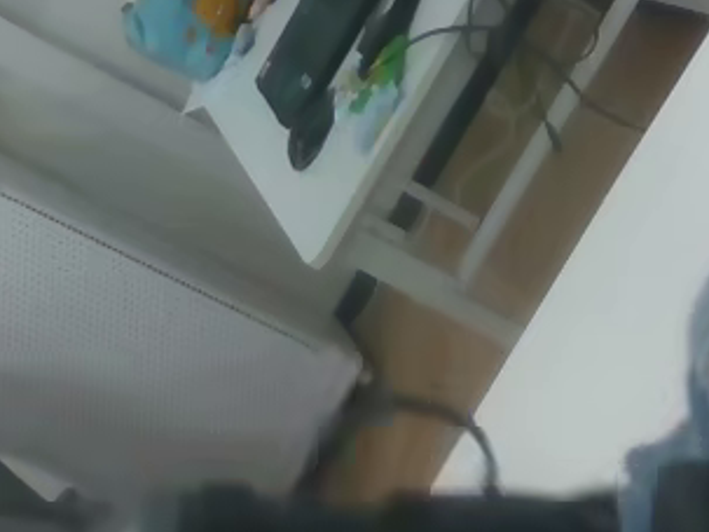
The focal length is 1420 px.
Input: Tell me which of the spot at [183, 230] and the cluttered desk at [340, 92] sits nearer to the lens.
Output: the cluttered desk at [340, 92]
Input: Guess how far the spot at [36, 228] is from the lens.
Output: roughly 296 cm
Input: Camera-to-spot at [214, 62] range?
Output: roughly 273 cm
Input: Could you check which is nearer to the camera, the spot at [331, 467] or the spot at [602, 324]?
Output: the spot at [602, 324]
